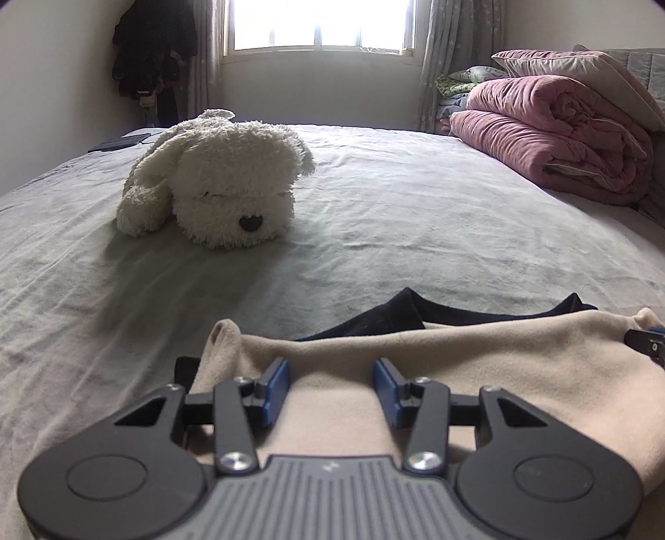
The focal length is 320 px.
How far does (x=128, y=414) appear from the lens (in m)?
0.069

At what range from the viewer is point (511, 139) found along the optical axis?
70.5 cm

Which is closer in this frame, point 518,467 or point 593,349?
point 518,467

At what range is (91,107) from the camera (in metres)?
1.385

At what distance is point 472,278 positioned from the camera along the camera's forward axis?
0.819 feet

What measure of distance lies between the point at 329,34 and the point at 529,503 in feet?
8.498

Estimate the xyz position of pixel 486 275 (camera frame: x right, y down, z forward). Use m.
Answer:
(0.132, 0.003, 0.254)

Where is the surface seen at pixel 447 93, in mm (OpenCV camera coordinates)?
(687, -1071, 1634)

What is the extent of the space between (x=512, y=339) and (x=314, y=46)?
2433 mm

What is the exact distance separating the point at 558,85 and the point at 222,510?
91.1 cm

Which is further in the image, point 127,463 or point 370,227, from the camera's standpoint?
point 370,227

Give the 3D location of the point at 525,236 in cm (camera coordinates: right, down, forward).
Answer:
(23.7, -4.5, 34.3)

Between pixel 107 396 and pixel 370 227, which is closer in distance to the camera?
pixel 107 396

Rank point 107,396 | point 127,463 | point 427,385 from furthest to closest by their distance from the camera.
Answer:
point 107,396
point 427,385
point 127,463

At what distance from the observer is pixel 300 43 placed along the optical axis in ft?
6.359

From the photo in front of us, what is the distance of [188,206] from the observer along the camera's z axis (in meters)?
0.263

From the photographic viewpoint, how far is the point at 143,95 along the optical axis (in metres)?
1.658

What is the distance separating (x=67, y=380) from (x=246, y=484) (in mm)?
162

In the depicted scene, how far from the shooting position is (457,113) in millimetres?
1046

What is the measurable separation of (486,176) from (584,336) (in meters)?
0.534

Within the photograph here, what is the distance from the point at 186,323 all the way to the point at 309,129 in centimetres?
101.5

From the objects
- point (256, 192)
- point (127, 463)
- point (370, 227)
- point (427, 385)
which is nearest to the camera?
point (127, 463)

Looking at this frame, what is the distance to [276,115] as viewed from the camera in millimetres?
2089
